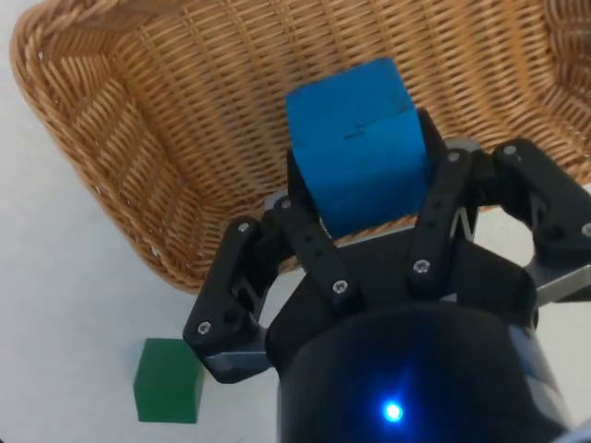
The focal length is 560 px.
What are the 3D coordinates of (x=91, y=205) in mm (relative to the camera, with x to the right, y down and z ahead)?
(-146, -19, 401)

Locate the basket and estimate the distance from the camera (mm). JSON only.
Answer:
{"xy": [186, 121], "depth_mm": 350}

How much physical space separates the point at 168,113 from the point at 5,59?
10.1 centimetres

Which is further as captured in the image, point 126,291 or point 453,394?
point 126,291

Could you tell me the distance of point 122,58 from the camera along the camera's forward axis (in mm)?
328

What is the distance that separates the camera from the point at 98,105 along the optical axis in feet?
1.048

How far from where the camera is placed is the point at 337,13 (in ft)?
1.028

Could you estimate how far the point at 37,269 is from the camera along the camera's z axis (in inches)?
17.22

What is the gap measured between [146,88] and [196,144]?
4.5 cm

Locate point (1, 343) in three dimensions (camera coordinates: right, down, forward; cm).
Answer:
(-25.5, 9.7, 48.8)

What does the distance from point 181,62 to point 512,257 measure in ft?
0.918

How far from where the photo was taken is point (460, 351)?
0.365 feet

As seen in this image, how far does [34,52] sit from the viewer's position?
0.905 ft

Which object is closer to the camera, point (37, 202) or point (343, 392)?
point (343, 392)

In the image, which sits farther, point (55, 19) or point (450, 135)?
point (450, 135)

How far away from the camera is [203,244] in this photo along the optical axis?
14.72 inches

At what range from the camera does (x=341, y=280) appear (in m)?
0.141

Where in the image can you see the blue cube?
(359, 142)

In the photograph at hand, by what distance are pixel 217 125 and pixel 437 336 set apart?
0.264 metres
